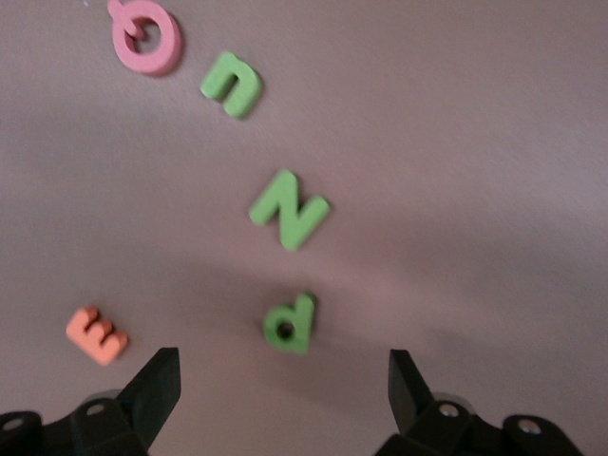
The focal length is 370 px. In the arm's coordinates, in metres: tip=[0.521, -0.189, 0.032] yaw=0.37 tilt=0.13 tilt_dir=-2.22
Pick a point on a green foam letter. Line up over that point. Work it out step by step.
Green foam letter: at (231, 71)
Spot straight below the gripper: (294, 339)
Error right in the image ≈ -0.027 m
Error up in the image ≈ 0.135 m
Image right, in the arm's axes = (cos(yaw), sin(yaw)) = (cos(0.37), sin(0.37)) = (0.932, 0.362)
Image up, in the arm's axes = (-sin(yaw), cos(yaw)) = (-0.362, 0.932)
Move = error right × image right + error up × image up = -0.027 × (0.932, 0.362) + 0.135 × (-0.362, 0.932) = (-0.074, 0.116) m
Target = tip + move = (0.521, -0.189) + (-0.074, 0.116) = (0.447, -0.073) m
Length of the move = √((-0.074)² + 0.116²) = 0.138 m
Lined up before the move (within 0.02 m)? 0.138 ≥ 0.02, so no
